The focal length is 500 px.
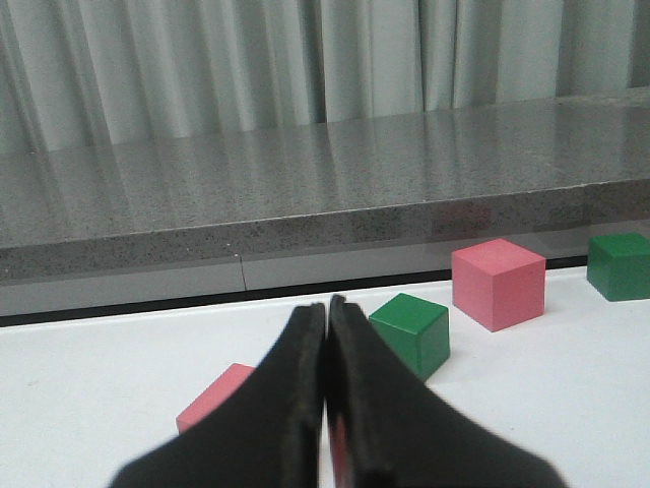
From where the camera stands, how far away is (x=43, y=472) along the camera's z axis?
0.36m

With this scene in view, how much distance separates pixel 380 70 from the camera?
977mm

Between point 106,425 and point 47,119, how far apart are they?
822mm

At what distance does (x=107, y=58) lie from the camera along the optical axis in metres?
0.99

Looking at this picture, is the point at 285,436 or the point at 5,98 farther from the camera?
the point at 5,98

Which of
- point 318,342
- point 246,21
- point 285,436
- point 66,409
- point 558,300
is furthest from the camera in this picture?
point 246,21

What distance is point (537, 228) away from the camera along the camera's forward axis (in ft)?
1.71

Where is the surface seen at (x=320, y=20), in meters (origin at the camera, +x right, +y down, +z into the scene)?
(-0.010, -0.395, 0.982)

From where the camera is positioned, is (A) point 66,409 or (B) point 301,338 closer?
(B) point 301,338

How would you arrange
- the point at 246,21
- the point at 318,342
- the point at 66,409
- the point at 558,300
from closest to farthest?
1. the point at 318,342
2. the point at 66,409
3. the point at 558,300
4. the point at 246,21

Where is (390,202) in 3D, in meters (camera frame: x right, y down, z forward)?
(0.068, -0.022, 0.524)

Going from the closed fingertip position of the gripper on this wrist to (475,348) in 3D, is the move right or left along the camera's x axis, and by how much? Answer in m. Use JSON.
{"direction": "right", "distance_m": 0.132}

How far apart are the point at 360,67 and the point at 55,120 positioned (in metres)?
0.63

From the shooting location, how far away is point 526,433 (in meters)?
0.35

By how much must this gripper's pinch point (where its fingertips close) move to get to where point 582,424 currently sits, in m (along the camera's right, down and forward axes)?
(0.179, 0.107, 0.236)

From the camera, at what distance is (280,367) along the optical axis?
82 millimetres

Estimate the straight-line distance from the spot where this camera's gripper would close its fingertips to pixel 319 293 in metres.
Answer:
0.45

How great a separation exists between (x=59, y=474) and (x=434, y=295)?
361 mm

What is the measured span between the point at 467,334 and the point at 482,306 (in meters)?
0.03

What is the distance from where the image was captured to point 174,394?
421mm

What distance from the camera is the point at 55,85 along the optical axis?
101.5 cm

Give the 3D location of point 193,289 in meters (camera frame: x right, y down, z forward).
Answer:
(-0.146, 0.073, 0.554)

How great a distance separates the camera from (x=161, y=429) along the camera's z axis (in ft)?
1.27

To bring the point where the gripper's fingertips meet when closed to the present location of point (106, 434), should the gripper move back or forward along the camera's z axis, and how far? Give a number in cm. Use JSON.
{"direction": "forward", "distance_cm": 27.0}

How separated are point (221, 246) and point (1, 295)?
0.25m

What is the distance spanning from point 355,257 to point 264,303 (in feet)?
0.37

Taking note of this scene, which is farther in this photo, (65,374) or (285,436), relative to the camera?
(65,374)
